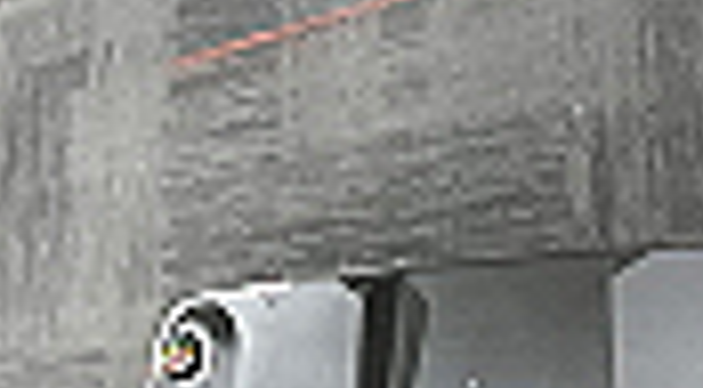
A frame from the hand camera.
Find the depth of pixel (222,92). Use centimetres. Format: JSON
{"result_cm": 104.9}
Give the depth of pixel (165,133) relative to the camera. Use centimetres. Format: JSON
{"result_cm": 110.1}
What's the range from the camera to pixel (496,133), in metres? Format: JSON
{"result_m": 0.795}
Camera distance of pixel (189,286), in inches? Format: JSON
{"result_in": 40.1}
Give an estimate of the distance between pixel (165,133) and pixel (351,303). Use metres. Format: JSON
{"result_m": 0.647}
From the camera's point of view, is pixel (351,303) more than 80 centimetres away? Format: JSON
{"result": false}
